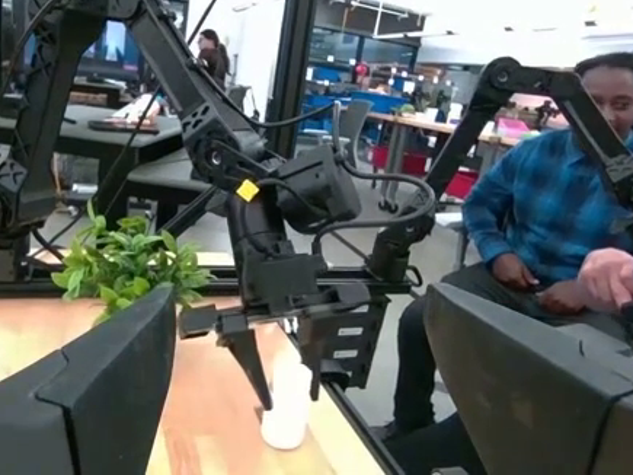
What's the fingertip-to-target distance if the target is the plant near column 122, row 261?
15.2 inches.
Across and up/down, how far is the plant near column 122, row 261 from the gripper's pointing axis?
Move the gripper 5.6 inches left and 5.7 inches down.
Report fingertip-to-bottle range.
The bottle is 14.6 inches away.
